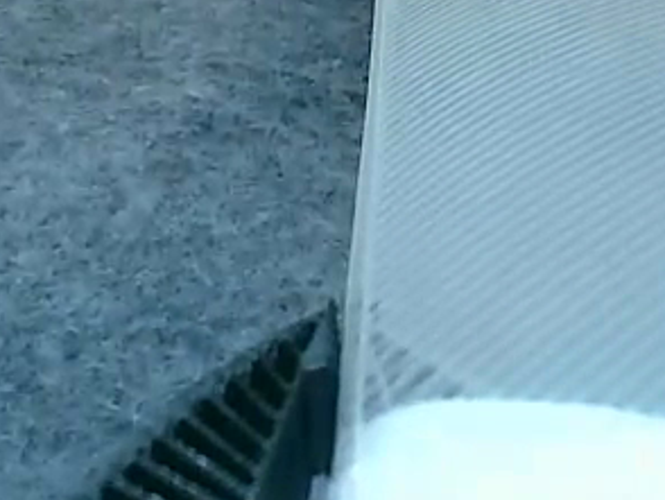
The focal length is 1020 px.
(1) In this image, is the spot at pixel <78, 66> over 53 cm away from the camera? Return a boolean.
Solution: false
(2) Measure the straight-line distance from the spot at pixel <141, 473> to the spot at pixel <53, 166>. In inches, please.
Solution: around 6.5 in
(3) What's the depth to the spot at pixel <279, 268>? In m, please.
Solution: around 0.234 m
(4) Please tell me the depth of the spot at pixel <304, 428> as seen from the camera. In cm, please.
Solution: around 11.8 cm
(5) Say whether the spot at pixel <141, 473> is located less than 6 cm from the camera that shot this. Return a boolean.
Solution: false
